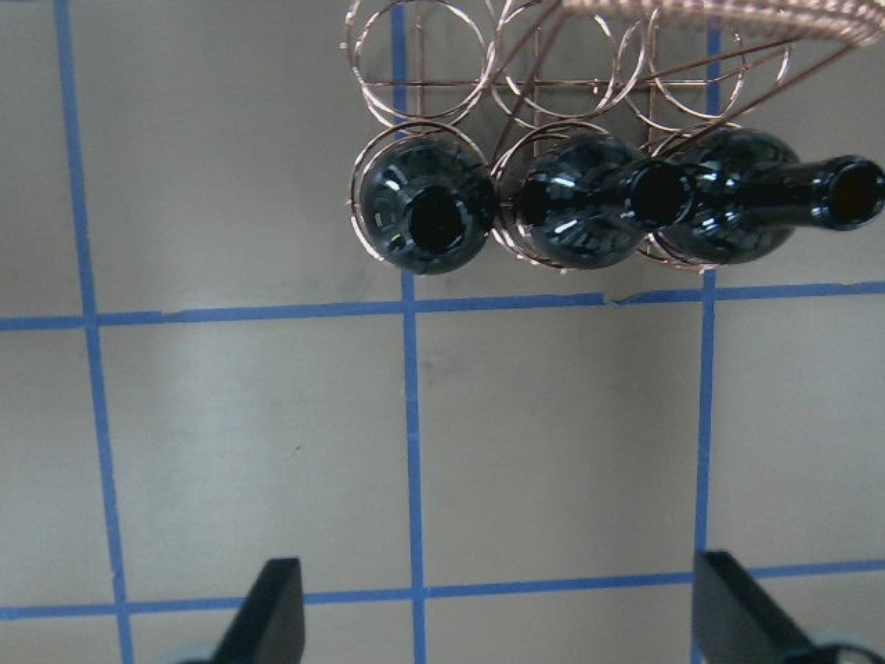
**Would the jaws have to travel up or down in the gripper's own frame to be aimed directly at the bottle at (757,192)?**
up

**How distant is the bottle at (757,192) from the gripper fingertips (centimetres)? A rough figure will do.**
23 centimetres

